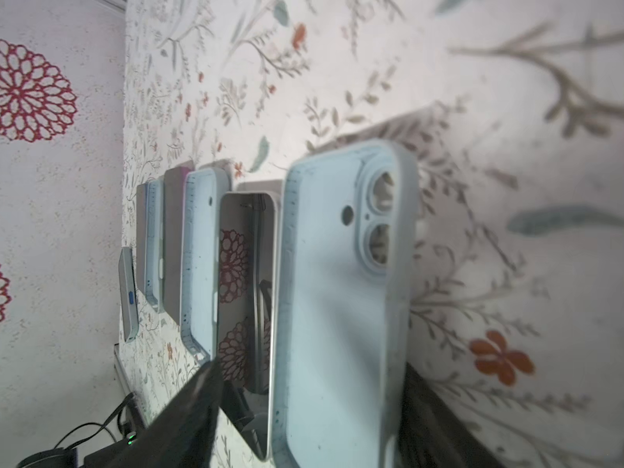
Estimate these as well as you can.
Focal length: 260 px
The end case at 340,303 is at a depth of 11.4cm.
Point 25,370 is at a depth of 51.1cm.
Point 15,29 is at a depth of 47.4cm.
